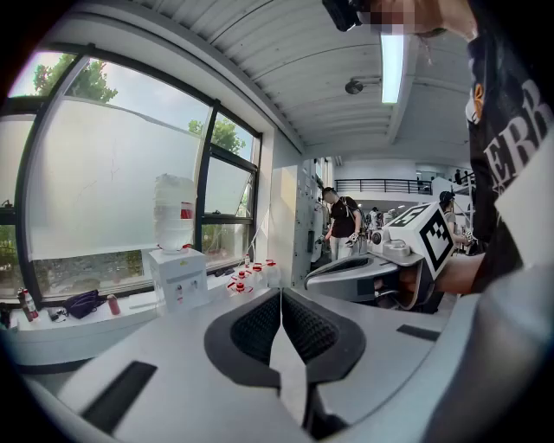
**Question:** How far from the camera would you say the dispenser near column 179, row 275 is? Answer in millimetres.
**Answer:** about 635 millimetres

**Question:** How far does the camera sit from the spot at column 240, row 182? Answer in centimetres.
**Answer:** about 189.2 centimetres

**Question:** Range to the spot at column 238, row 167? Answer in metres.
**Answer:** about 1.801 metres

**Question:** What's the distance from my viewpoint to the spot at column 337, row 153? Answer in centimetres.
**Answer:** about 259.0 centimetres

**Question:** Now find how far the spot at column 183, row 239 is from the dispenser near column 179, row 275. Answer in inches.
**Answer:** about 8.9 inches

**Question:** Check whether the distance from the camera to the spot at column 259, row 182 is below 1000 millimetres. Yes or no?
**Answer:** no

